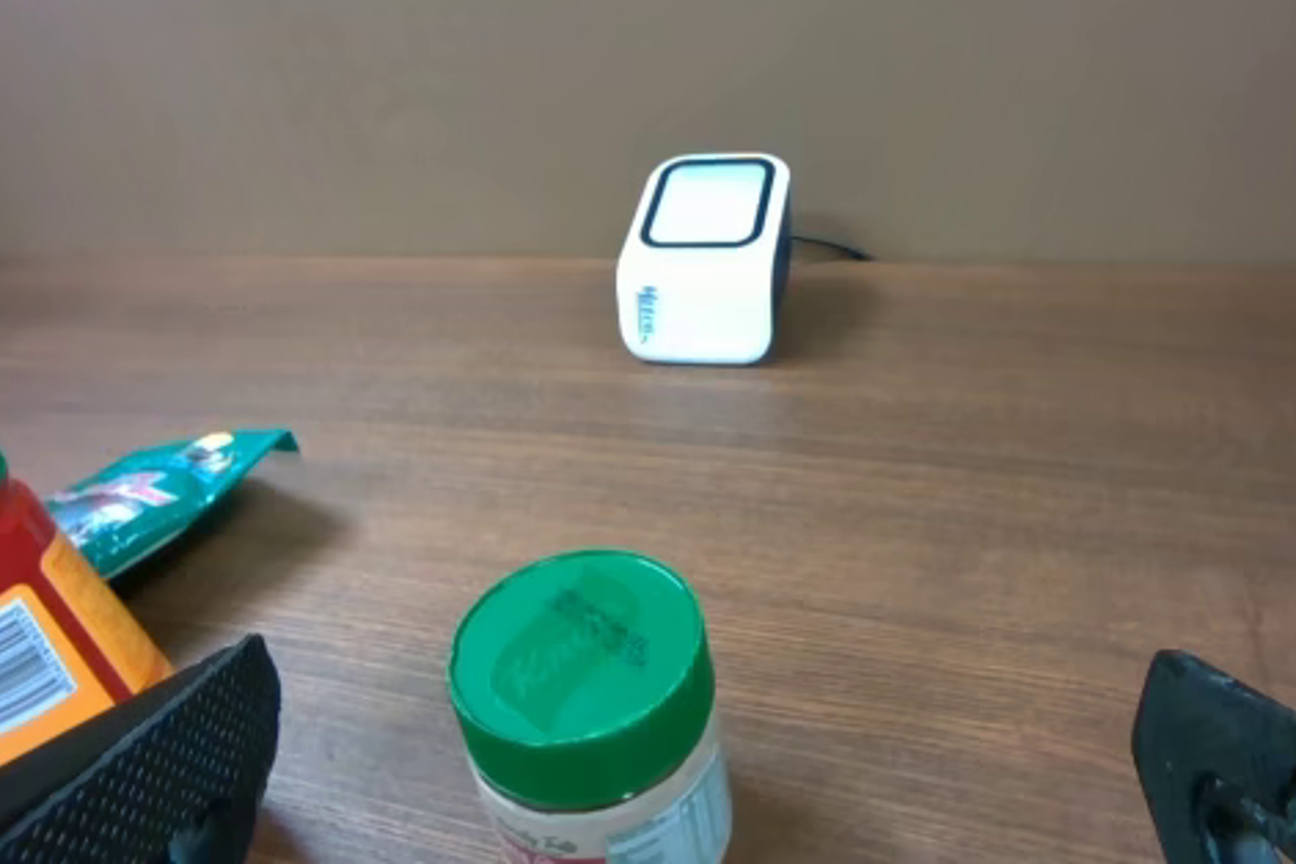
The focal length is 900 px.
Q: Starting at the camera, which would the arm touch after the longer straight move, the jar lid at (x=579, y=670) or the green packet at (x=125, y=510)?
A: the green packet
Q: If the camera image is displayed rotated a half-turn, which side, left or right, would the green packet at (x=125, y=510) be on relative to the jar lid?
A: right
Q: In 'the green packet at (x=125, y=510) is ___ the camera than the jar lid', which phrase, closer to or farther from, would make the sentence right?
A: farther from
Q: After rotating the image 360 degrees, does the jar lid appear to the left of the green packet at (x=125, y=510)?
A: no
